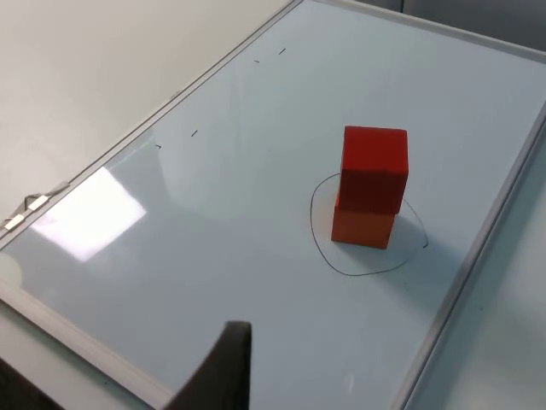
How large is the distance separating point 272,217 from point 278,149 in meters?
0.10

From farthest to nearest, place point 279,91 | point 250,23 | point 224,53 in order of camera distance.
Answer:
1. point 250,23
2. point 224,53
3. point 279,91

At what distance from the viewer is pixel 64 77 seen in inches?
26.57

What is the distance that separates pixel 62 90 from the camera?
0.66 meters

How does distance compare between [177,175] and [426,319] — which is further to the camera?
[177,175]

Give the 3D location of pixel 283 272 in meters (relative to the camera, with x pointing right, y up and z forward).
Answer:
(0.010, -0.047, 0.455)

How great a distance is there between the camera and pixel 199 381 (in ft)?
0.29

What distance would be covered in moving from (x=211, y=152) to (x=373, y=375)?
29.0 cm

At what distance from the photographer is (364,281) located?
446mm

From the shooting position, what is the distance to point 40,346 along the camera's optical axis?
426 millimetres

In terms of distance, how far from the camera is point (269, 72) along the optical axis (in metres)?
0.65

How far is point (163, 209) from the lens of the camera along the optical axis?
51.0 centimetres

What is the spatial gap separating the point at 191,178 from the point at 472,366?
31.3cm

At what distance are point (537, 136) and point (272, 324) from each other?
35.4 centimetres

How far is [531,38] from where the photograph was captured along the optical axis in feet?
2.39

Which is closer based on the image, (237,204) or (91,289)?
(91,289)

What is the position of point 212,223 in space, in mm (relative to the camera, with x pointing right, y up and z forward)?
(-57, -3, 496)

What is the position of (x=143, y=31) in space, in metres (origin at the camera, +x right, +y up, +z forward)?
(-0.181, 0.267, 0.741)

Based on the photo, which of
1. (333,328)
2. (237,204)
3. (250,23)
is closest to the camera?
(333,328)

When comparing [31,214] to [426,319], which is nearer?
[426,319]

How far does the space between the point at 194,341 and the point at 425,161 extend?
0.30 metres

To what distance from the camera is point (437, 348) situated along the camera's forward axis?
40.7cm
